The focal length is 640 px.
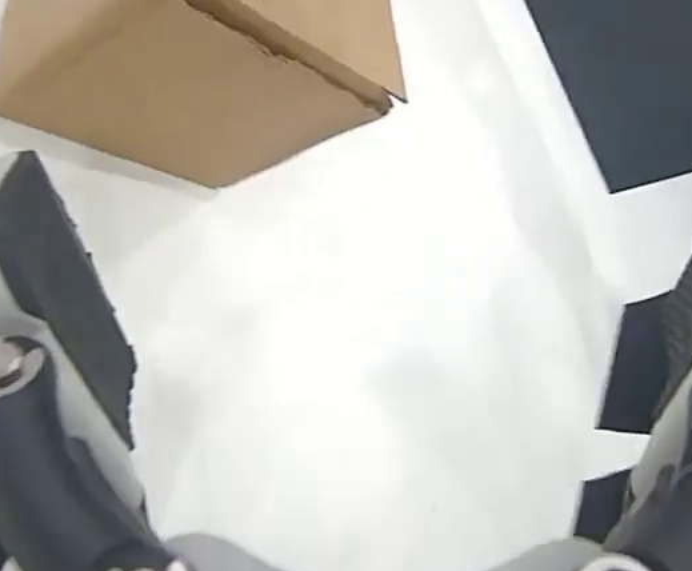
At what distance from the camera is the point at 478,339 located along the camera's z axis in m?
0.36

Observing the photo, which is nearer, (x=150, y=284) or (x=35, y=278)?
(x=35, y=278)

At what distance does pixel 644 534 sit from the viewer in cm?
7.1

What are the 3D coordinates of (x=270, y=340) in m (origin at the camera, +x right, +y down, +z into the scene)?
(-0.028, 0.020, 0.247)

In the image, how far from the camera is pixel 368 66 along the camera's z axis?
172 mm

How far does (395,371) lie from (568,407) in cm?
18.4

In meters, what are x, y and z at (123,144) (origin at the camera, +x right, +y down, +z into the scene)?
(-0.071, -0.044, 0.201)

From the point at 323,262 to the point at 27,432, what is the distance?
0.21 metres

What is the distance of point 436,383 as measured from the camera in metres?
0.32

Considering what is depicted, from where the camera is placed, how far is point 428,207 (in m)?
0.35

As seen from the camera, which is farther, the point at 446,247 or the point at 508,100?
the point at 508,100

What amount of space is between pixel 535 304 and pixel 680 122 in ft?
2.64

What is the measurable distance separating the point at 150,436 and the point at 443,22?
324 millimetres

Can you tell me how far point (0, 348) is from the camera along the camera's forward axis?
0.08 meters

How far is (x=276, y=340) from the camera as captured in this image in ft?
0.82

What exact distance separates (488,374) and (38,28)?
28.1 cm

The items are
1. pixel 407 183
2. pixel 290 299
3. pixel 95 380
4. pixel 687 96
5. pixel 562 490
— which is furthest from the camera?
pixel 687 96

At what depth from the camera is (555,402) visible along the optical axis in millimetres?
416

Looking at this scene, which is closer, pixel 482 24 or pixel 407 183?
pixel 407 183

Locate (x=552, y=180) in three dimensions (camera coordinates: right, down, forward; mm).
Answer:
(163, -81, 490)

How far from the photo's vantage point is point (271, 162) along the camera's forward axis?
215mm

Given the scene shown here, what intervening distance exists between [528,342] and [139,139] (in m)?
0.29

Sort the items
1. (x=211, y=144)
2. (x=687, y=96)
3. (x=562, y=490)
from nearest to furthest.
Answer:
(x=211, y=144), (x=562, y=490), (x=687, y=96)
